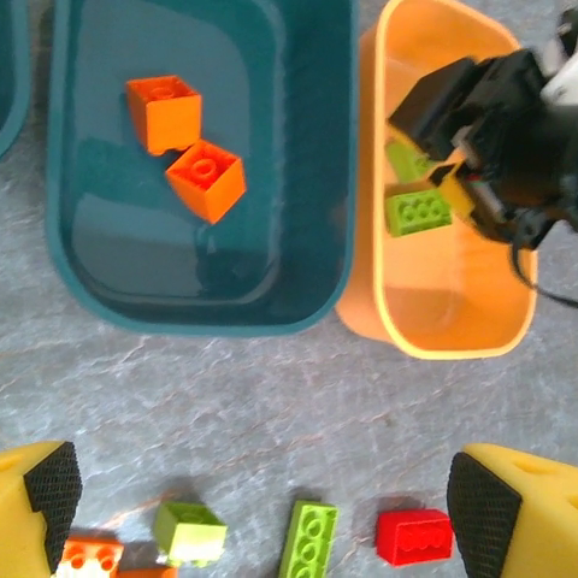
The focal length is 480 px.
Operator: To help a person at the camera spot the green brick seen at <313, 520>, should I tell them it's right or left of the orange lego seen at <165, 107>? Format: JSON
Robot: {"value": "right"}
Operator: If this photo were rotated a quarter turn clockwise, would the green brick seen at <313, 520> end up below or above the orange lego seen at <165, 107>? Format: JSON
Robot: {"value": "below"}
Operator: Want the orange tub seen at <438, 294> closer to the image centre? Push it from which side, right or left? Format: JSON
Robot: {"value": "right"}
